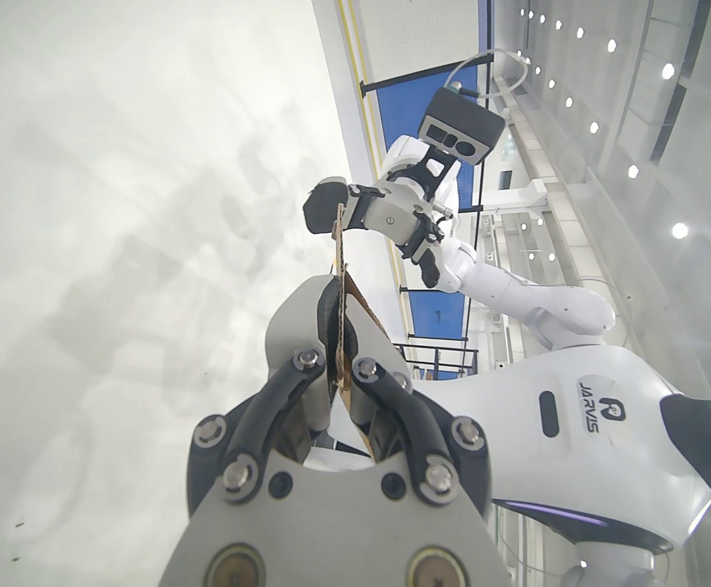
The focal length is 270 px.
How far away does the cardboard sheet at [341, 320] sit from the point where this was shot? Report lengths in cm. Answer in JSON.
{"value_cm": 11.2}
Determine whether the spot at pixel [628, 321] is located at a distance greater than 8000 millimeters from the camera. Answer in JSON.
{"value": false}
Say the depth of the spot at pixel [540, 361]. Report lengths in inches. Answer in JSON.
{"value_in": 17.9}
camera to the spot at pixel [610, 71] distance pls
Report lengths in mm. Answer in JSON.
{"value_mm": 3475}
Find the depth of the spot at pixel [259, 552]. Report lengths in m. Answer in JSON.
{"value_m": 0.047}
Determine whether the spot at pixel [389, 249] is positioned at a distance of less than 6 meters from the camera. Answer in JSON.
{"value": true}
